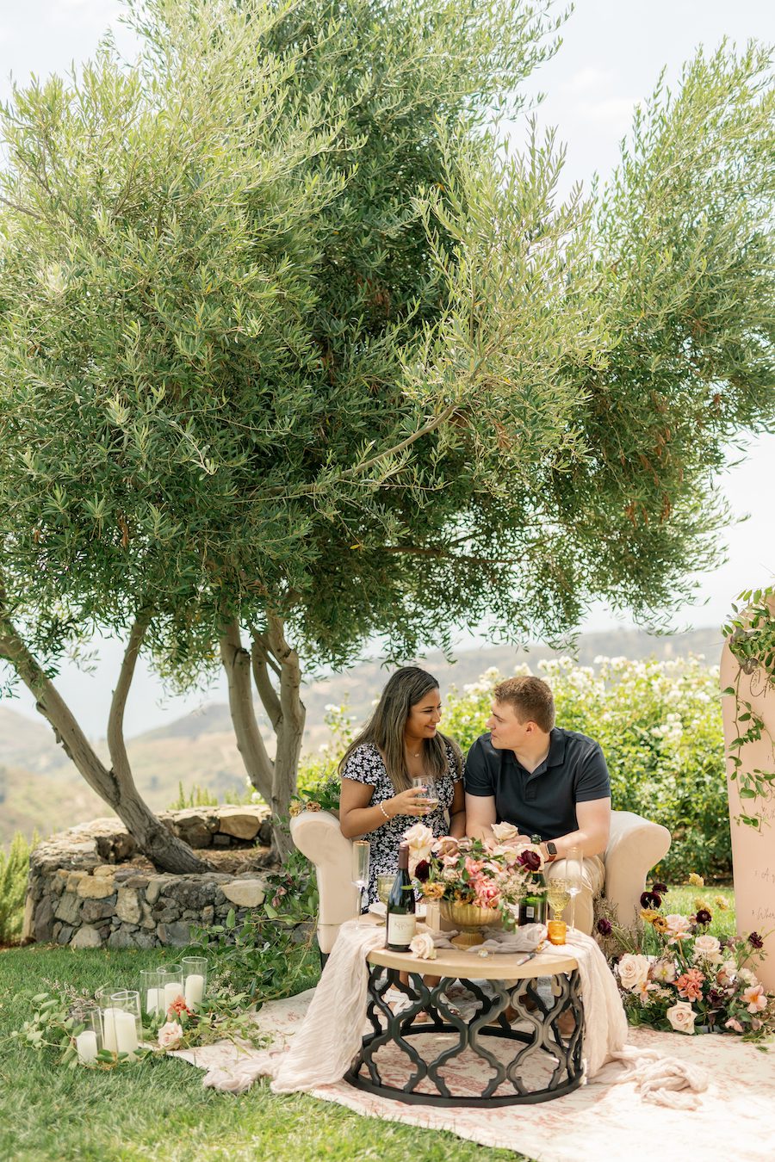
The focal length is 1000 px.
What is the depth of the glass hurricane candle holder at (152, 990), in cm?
478.9
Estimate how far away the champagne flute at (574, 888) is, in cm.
447.3
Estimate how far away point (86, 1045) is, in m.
4.301
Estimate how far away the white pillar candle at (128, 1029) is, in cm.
435.5
